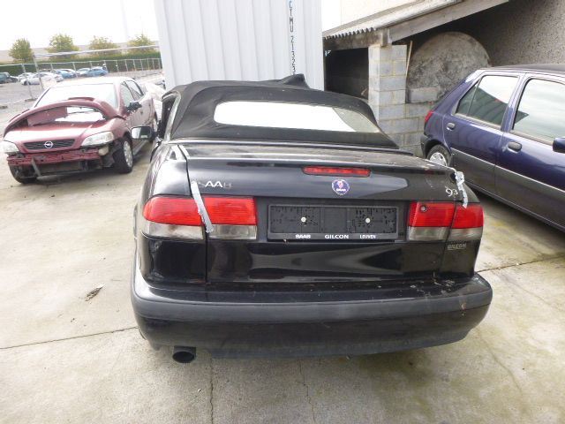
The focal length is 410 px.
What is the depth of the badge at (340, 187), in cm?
159.7
